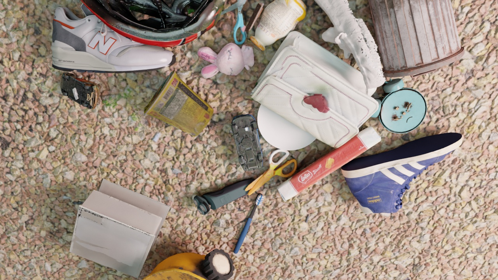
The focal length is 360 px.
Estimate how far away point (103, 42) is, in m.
0.606
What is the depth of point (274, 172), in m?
0.748
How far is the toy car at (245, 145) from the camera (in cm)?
73.0
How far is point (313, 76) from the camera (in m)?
0.600
